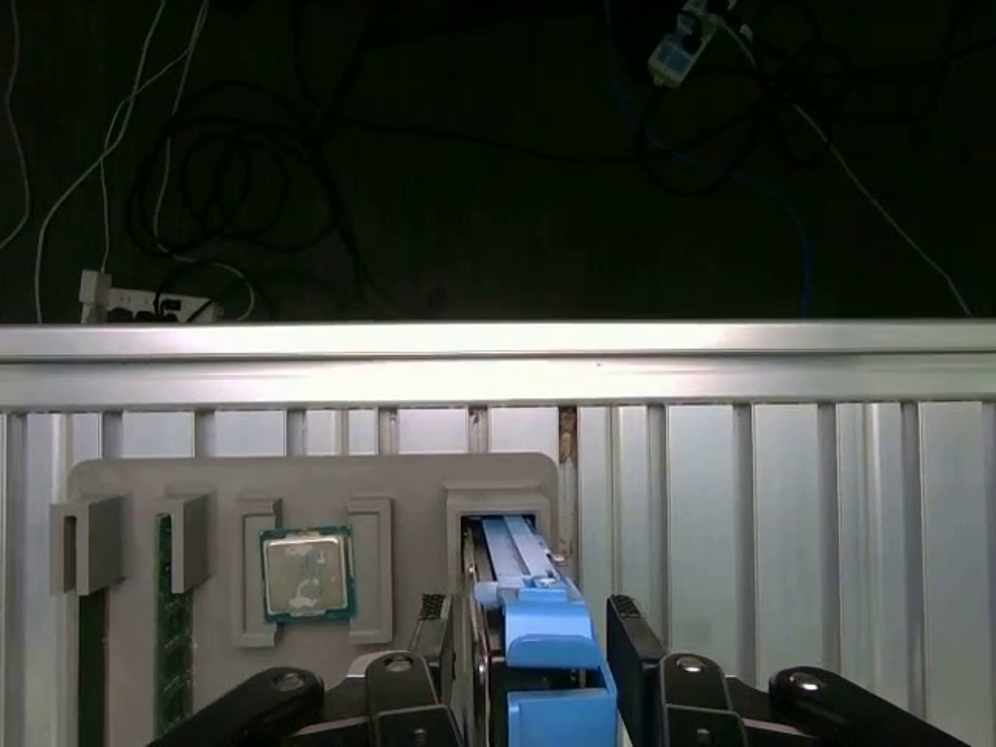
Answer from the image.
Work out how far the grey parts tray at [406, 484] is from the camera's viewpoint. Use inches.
10.3in
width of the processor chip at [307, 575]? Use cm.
3.6cm
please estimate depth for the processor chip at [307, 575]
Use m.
0.246m
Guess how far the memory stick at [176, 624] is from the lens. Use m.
0.241m
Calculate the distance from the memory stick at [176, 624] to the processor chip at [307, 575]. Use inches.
2.1in
